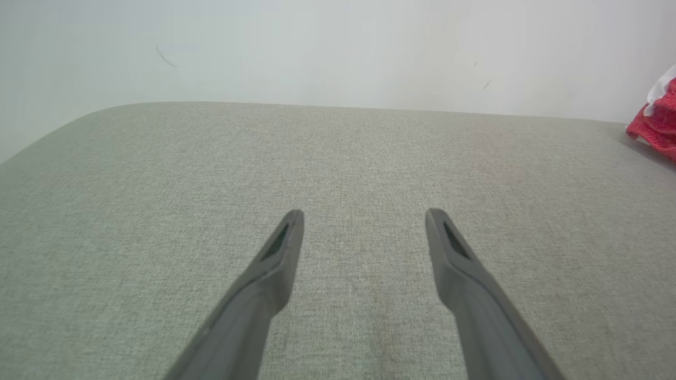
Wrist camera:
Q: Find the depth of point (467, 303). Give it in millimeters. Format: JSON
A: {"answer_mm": 70}
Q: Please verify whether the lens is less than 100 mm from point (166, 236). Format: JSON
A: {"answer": false}
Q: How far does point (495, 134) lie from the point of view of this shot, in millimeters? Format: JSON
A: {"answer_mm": 318}
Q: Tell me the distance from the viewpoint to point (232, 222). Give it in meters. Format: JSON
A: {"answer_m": 0.203}
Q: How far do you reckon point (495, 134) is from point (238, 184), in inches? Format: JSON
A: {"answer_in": 10.4}
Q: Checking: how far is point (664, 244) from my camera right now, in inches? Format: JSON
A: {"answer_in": 7.4}
